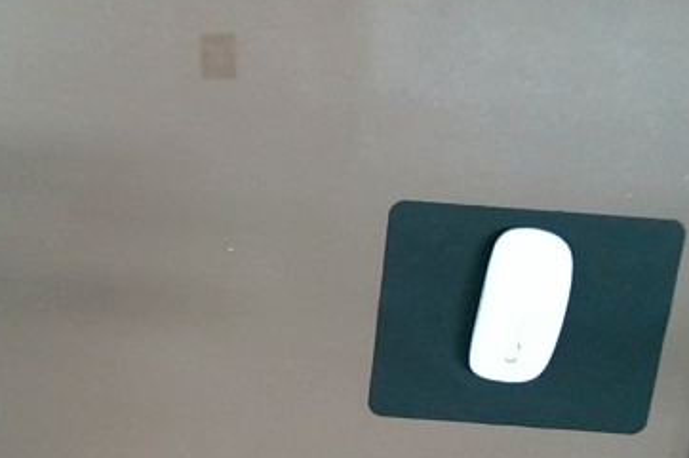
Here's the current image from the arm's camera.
Can you estimate how long the mouse is? Give it in metres.
0.112 metres
To pick up the mouse, how wide is it across? Give it in metres.
0.060 metres
